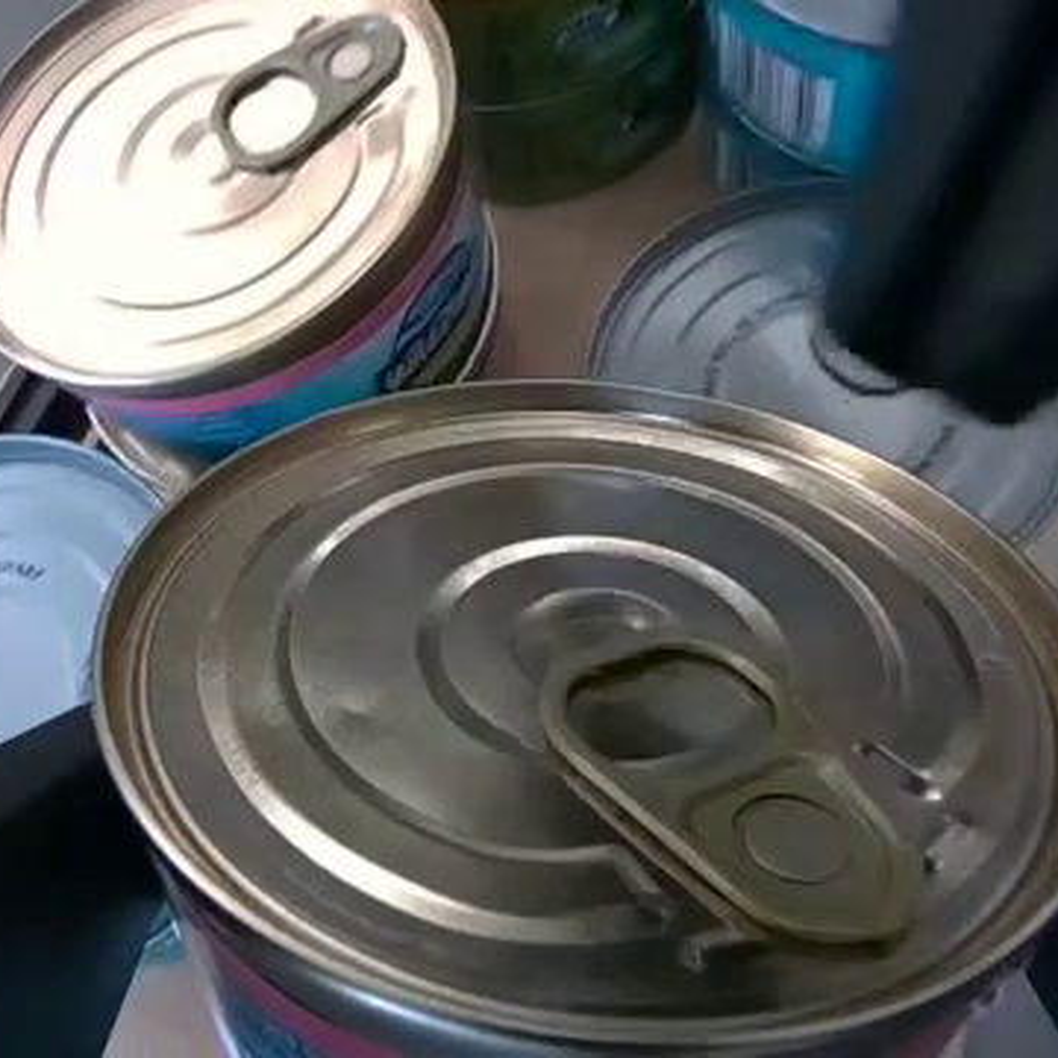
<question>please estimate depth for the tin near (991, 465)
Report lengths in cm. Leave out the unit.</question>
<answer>18.3</answer>
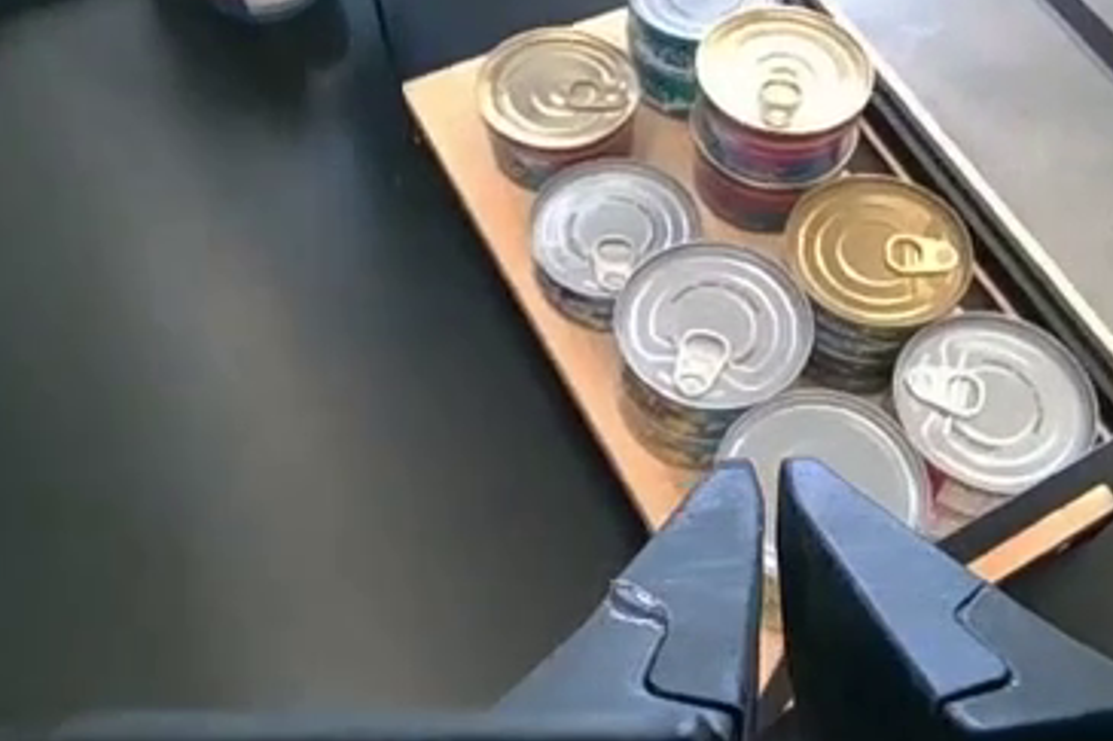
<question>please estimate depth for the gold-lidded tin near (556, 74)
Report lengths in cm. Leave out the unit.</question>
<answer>52.7</answer>
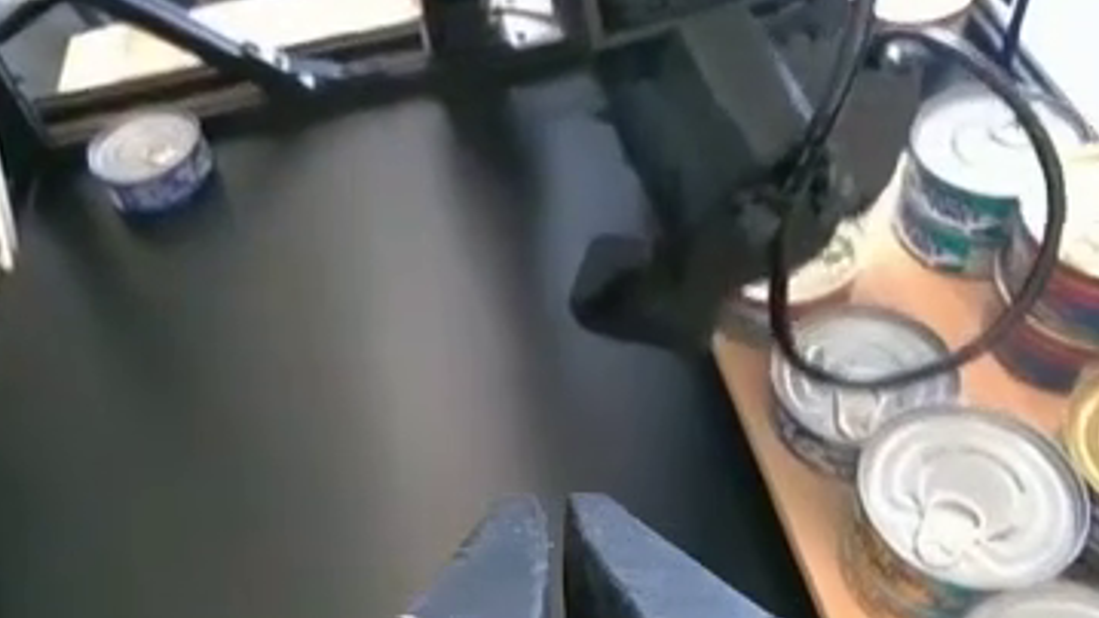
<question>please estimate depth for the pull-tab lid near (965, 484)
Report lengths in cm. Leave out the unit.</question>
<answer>39.6</answer>
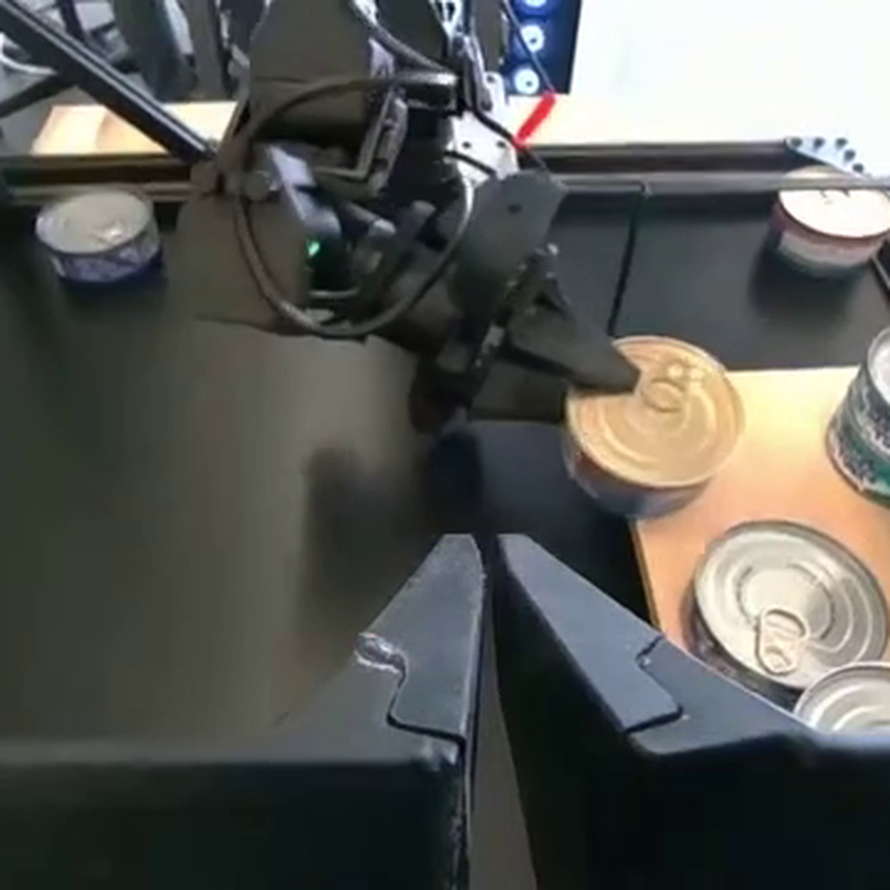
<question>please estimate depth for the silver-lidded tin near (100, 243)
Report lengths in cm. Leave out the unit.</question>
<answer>59.5</answer>
